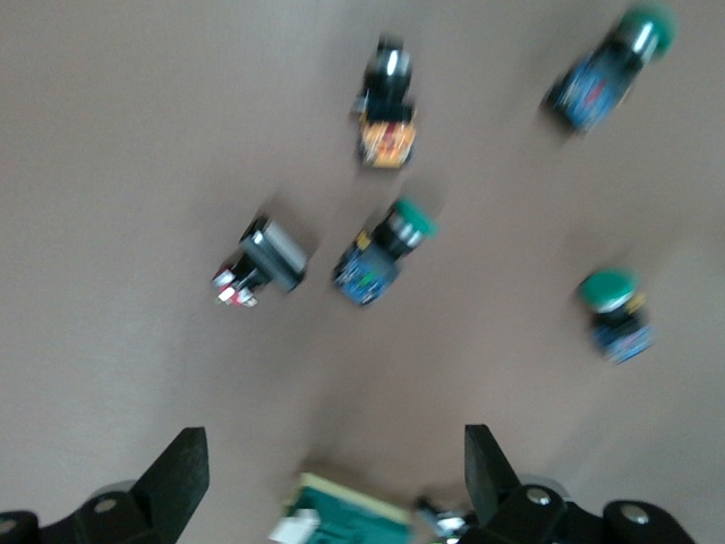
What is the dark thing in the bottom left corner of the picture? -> A black gripper finger
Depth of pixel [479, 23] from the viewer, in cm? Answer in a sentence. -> Pixel [479, 23] has a depth from the camera of 29.3 centimeters.
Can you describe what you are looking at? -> Several small switch-like parts, some with green caps, are scattered on a plain greyish surface, with a teal object and two black gripper fingers at the bottom.
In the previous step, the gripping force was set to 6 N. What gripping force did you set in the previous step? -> The gripping force was set to 6 N.
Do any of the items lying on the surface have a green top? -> Yes, some do.
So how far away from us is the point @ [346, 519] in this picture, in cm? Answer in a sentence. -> The depth of the point @ [346, 519] is 38.4 centimeters.
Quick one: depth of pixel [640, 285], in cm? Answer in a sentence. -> From the viewpoint of this photo, pixel [640, 285] is 38.7 centimeters away.
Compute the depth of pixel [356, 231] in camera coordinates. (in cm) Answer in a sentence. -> Seen from the camera, pixel [356, 231] lies at a depth of 33.0 centimeters.
